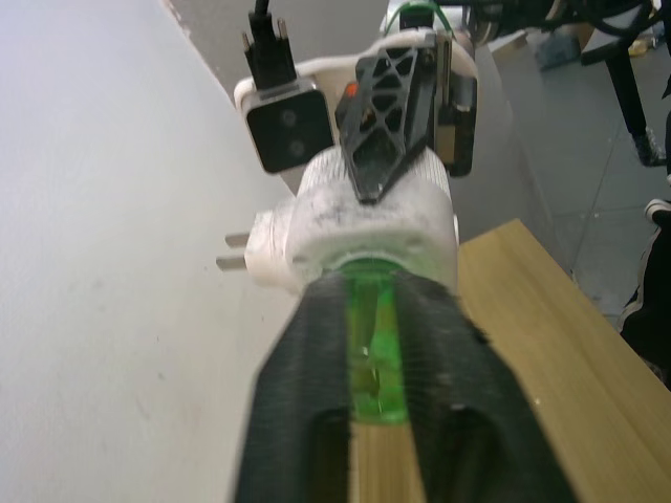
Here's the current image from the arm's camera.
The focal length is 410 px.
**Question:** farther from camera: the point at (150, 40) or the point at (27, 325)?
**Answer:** the point at (150, 40)

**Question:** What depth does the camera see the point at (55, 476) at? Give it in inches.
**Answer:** approx. 7.7 inches

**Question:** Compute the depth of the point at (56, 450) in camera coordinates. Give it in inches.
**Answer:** approx. 8.0 inches

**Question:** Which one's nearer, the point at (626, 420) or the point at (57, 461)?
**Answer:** the point at (57, 461)

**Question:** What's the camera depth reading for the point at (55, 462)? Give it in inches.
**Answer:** approx. 7.9 inches

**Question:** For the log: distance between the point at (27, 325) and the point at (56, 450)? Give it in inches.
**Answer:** approx. 2.6 inches

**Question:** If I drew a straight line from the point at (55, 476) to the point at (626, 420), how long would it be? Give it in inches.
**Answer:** approx. 12.9 inches

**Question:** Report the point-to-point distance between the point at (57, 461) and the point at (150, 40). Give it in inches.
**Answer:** approx. 19.7 inches

